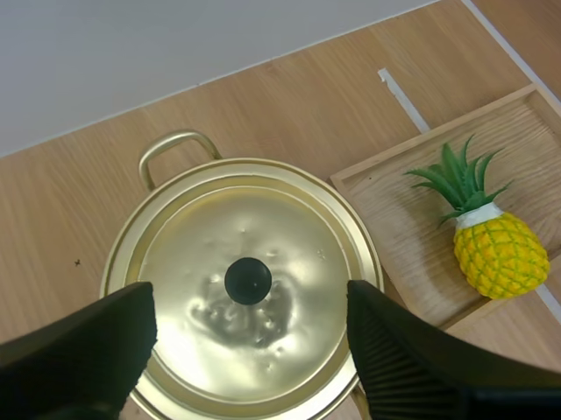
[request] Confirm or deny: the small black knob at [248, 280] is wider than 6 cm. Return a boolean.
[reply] false
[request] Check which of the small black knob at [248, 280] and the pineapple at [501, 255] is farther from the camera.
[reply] the pineapple
